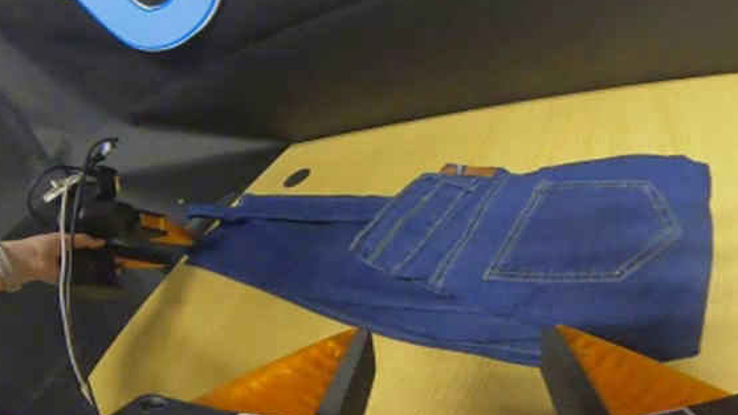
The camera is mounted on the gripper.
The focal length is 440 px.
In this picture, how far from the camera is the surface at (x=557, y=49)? about 37.1 centimetres
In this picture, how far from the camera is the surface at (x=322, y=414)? about 9.5 centimetres
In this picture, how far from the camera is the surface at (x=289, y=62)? about 51.0 centimetres
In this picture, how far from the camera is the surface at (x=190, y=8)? about 45.5 centimetres
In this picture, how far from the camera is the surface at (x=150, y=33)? about 50.9 centimetres
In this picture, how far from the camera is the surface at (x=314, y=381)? about 11.3 centimetres
